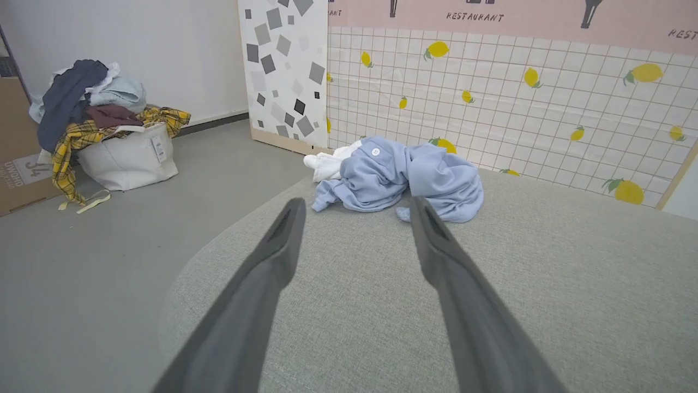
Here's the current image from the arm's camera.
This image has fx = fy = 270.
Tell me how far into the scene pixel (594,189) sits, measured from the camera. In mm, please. 843 mm from the camera.
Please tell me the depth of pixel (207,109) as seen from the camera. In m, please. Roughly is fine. It's roughly 1.73 m from the lens.
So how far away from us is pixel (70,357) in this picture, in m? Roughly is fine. Approximately 0.53 m.
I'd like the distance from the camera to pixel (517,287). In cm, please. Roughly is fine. About 27 cm.
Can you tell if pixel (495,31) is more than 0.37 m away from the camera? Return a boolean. True
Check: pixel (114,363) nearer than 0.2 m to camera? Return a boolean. False
